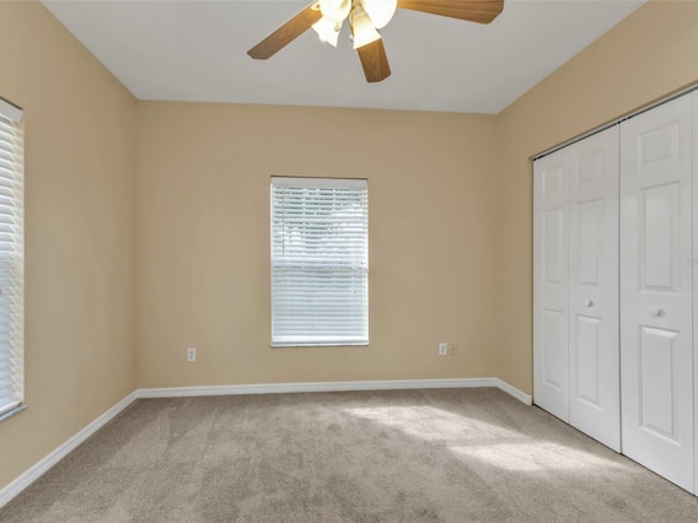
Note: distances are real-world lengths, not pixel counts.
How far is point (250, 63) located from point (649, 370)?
11.2 ft

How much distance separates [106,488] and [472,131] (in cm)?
415

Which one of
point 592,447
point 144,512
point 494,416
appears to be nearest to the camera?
point 144,512

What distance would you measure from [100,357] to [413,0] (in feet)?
10.3

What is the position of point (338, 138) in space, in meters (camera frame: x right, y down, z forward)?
(-0.11, -1.23, 3.69)

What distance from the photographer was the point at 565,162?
9.86ft

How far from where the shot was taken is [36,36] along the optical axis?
2132mm

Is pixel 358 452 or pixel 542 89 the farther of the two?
pixel 542 89

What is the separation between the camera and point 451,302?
385 centimetres

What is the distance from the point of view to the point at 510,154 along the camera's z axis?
3.69m

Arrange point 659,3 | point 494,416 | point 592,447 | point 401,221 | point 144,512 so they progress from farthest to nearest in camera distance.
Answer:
point 401,221, point 494,416, point 592,447, point 659,3, point 144,512

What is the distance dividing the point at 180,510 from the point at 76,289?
1646 mm

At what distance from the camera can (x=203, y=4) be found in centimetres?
220

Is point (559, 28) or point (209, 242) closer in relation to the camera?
point (559, 28)

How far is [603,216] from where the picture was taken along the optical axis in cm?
264

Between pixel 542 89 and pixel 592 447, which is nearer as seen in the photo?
pixel 592 447

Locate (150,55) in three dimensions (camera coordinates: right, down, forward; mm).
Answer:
(-1490, -1543, 2729)

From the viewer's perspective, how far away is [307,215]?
3.68 meters

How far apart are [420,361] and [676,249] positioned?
89.2 inches

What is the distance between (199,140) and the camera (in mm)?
3503

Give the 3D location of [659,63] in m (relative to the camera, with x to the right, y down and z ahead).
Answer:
(1.78, -1.14, 2.20)

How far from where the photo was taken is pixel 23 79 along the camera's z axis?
6.71ft

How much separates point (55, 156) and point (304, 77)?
1889 millimetres
